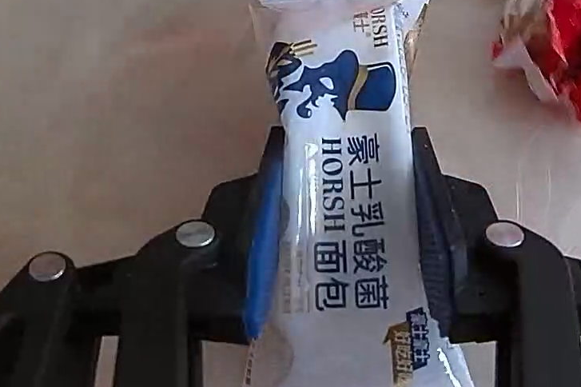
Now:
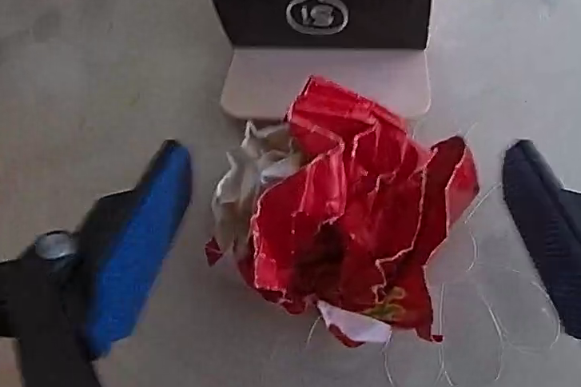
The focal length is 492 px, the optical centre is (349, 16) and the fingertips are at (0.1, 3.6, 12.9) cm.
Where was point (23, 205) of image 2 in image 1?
[285, 34]
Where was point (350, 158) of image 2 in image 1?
out of view
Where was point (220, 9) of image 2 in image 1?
out of view
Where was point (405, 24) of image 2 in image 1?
out of view
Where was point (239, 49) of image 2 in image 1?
out of view
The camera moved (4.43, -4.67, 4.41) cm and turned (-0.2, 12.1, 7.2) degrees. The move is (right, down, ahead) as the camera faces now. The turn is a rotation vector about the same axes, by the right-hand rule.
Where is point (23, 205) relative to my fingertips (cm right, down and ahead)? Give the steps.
Same point in image 1: (285, 34)
Lens distortion: too large to triangulate
Depth by eye ≈ 12.0 cm
Right of the camera ≈ -10.2 cm
Down from the camera ≈ 5.9 cm
Offset = (right, down, depth) - fingertips = (-10.2, 5.9, 12.0) - (0.1, 3.6, 12.9) = (-10.3, 2.3, -0.9) cm
Between the fingers? no
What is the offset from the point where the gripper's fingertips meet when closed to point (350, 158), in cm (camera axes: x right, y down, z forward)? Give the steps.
Same point in image 1: out of view, so can't triangulate
Depth by eye ≈ 9.5 cm
Right of the camera = (x - centre x) · depth / focal length = (350 - 349) · 9.5 / 492 = 0.0 cm
Down from the camera = (y - centre y) · depth / focal length = (158 - 16) · 9.5 / 492 = 2.7 cm
Offset = (right, down, depth) - fingertips = (0.0, 2.7, 9.5) - (0.1, 3.6, 12.9) = (-0.1, -0.9, -3.4) cm
Between the fingers? maybe
